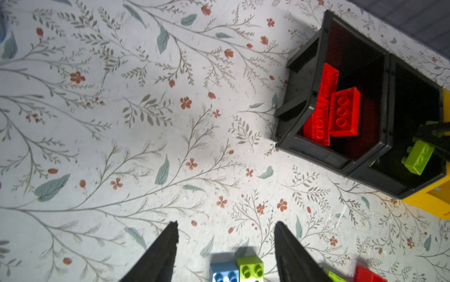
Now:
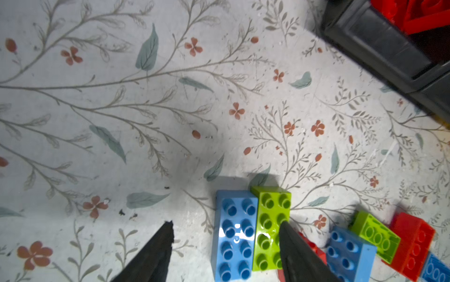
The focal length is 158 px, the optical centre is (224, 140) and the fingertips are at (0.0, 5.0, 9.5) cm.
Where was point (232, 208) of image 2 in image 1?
[220, 281]
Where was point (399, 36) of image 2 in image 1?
[322, 149]
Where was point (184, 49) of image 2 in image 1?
[185, 166]
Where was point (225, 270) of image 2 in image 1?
out of view
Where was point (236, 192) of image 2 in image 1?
[224, 265]
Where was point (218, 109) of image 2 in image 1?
[208, 202]
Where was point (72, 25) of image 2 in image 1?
[118, 165]
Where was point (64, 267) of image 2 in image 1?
out of view
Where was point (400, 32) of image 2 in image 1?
[323, 147]
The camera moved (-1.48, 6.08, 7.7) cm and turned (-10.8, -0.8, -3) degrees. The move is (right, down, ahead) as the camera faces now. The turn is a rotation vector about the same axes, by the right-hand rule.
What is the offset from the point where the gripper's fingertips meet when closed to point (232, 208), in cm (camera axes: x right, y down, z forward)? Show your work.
Match in image 1: (220, 281)
Lens distortion: small, but non-square pixels can throw off triangulation
Depth: about 12.4 cm
Right of the camera: about 0.6 cm
Down from the camera: about 5.0 cm
Offset = (right, down, depth) - fingertips = (0.6, 5.0, 12.4) - (0.0, 5.0, 9.5) = (0.6, 0.0, 2.9) cm
Would the fingertips close on that exact spot? no
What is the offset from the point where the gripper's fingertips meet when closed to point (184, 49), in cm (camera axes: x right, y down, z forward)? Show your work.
Match in image 1: (185, 166)
Lens distortion: small, but non-square pixels can throw off triangulation
Depth: about 13.1 cm
Right of the camera: about -3.3 cm
Down from the camera: about -7.1 cm
Offset = (right, down, depth) - fingertips = (-3.3, -7.1, 13.1) - (0.0, 5.0, 9.5) = (-3.3, -12.1, 3.6) cm
Would the fingertips close on that exact spot? no
